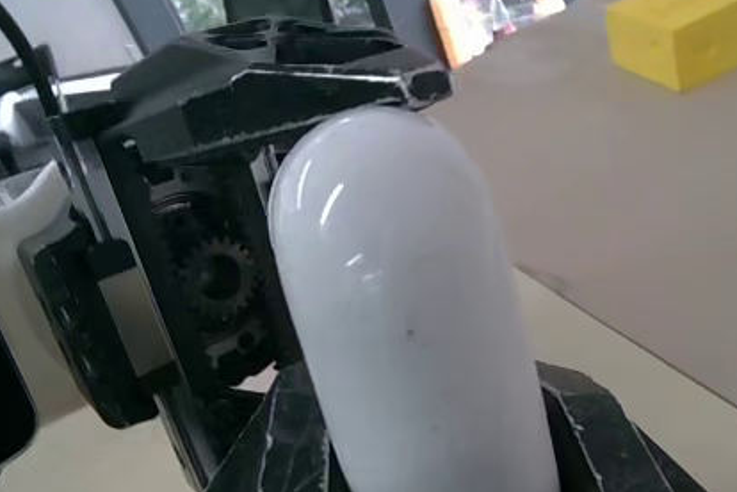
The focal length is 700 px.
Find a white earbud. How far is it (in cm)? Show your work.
Pixel: (401, 291)
Edge pixels: (317, 395), (523, 333)
Span in the image = √((523 - 317)² + (395 - 333)²) = 215 px
Actual span ≈ 2.1 cm
Depth = focal length × actual span / span in the image = 700 × 2.1 / 215 = 6.8 cm
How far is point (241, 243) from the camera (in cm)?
14.2
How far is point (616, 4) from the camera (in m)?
0.528
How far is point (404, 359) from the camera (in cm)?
6.3
